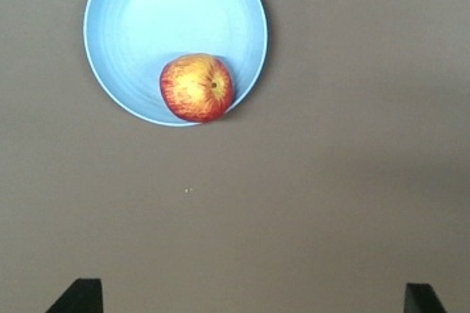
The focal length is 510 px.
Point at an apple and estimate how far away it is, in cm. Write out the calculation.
Pixel: (196, 83)
Opposite edges: (160, 87), (233, 87)
Apparent size = 233 - 160 = 73 px
Real size ≈ 7.5 cm
Depth = focal length × real size / apparent size = 510 × 7.5 / 73 = 52.4 cm
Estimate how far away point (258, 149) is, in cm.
59.8
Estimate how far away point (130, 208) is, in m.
0.614
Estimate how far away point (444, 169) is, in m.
0.599
